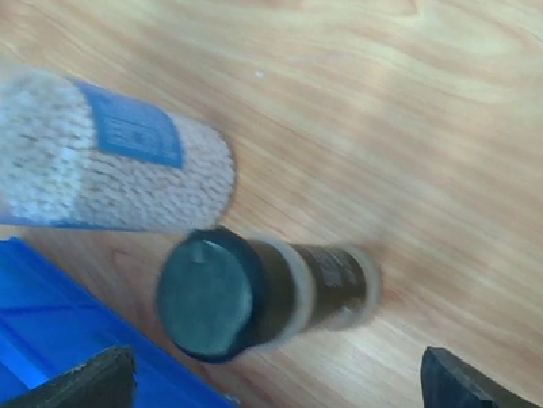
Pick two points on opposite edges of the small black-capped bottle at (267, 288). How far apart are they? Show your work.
Real span ≈ 3.4 cm
Opposite edges: (254, 239), (282, 341)
Apparent span = √((282 − 254)² + (341 − 239)²) = 106 px
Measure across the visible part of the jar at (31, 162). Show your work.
Real span ≈ 5.6 cm
Opposite edges: (19, 224), (49, 73)
Apparent span = √((49 − 19)² + (224 − 73)²) = 154 px
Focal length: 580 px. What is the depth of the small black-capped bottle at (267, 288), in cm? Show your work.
Distance = focal length × real span ÷ apparent span = 580 × 3.4 ÷ 106 = 18.6 cm
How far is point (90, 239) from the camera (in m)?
0.35
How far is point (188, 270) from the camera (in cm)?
17.9
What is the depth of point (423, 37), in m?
0.25
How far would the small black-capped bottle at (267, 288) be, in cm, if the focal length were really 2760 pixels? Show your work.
Distance = focal length × real span ÷ apparent span = 2760 × 3.4 ÷ 106 = 88.5 cm
